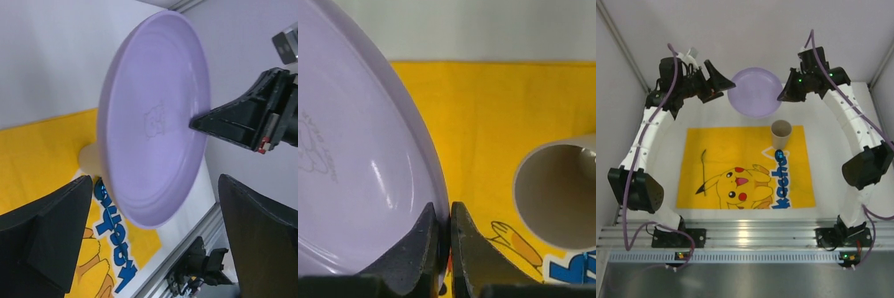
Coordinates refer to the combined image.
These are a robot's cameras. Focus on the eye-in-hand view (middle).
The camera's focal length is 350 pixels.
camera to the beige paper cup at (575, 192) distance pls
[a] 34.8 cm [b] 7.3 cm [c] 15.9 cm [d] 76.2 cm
a

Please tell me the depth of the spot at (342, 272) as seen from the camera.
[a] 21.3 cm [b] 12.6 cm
a

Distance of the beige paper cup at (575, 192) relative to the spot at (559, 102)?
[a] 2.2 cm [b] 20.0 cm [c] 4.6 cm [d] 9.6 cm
d

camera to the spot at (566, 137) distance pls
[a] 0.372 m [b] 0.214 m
a

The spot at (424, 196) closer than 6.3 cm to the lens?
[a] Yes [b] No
b

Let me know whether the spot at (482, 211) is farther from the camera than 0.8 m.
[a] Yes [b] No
b

